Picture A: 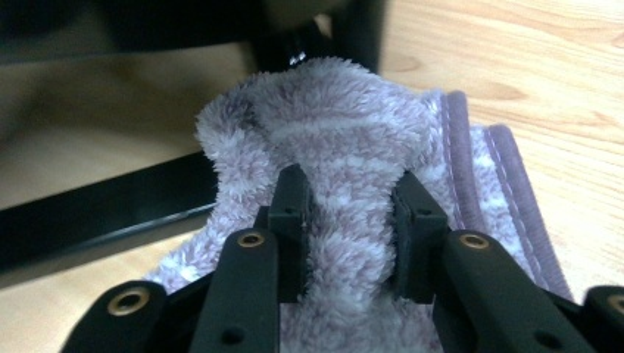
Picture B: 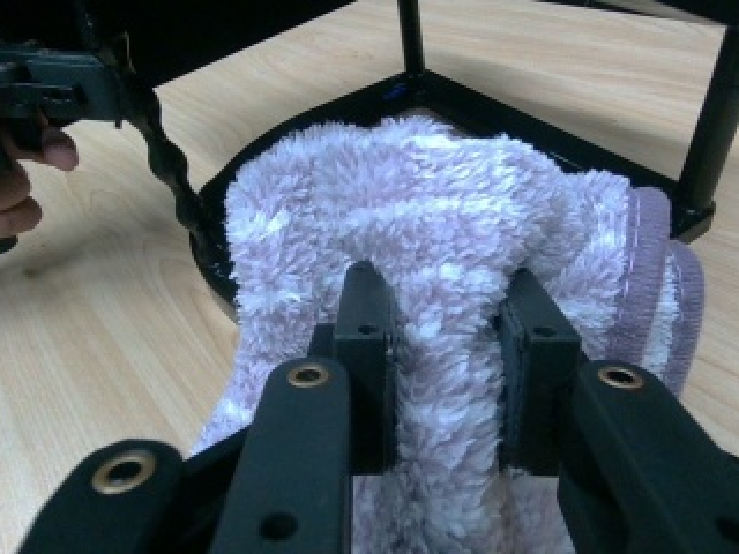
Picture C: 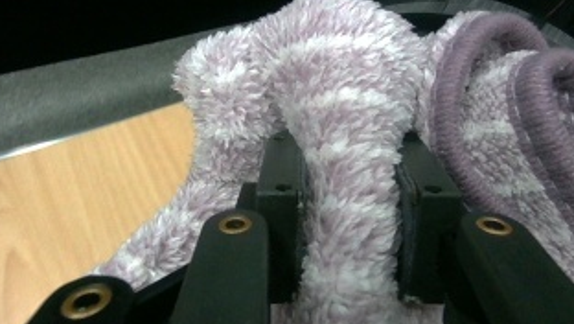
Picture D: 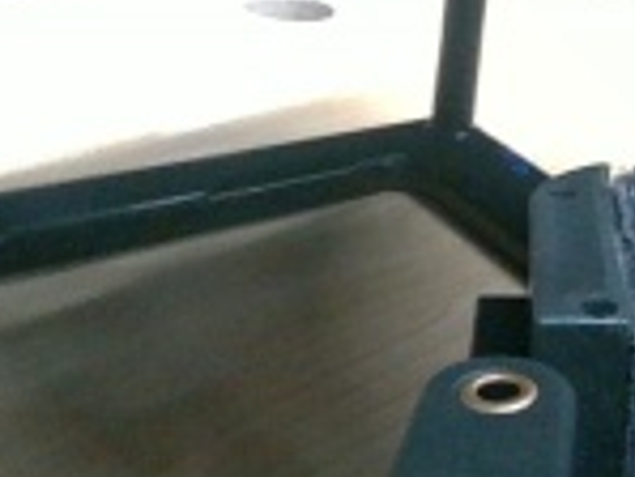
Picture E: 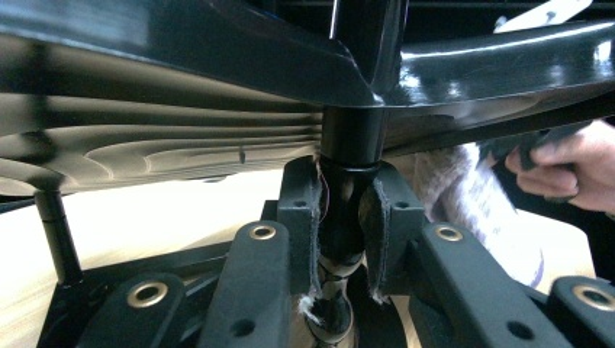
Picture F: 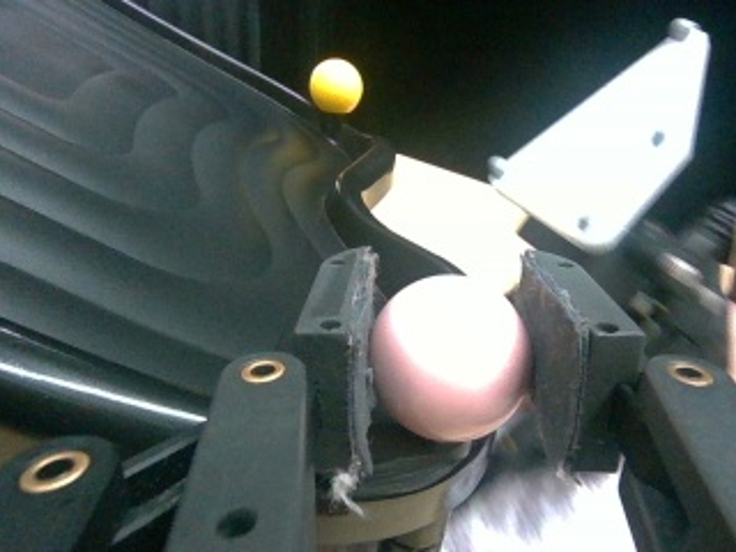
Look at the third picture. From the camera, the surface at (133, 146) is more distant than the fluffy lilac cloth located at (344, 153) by 27.8 cm.
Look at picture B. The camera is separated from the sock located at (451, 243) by 9.6 cm.
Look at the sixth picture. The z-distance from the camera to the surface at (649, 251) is 12.6 cm.
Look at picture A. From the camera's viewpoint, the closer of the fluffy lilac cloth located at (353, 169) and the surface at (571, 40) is the fluffy lilac cloth located at (353, 169).
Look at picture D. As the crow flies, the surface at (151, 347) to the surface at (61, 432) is 3.5 cm.
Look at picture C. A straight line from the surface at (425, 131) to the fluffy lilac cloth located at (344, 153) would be 2.8 cm long.
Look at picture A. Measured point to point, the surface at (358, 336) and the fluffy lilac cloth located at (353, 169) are 4.4 cm apart.
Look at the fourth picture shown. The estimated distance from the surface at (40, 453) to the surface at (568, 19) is 41.2 cm.
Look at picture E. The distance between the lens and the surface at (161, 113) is 7.0 cm.
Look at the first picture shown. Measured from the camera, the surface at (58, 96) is 17.4 cm away.
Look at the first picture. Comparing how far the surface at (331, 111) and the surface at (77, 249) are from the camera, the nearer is the surface at (331, 111).
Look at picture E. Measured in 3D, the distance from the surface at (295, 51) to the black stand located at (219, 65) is 1.6 cm.
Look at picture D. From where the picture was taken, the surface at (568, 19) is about 53.1 cm away.
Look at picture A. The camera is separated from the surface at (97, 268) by 12.5 cm.
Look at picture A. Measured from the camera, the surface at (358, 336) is 8.1 cm away.
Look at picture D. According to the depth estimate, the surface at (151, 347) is 25.7 cm from the camera.
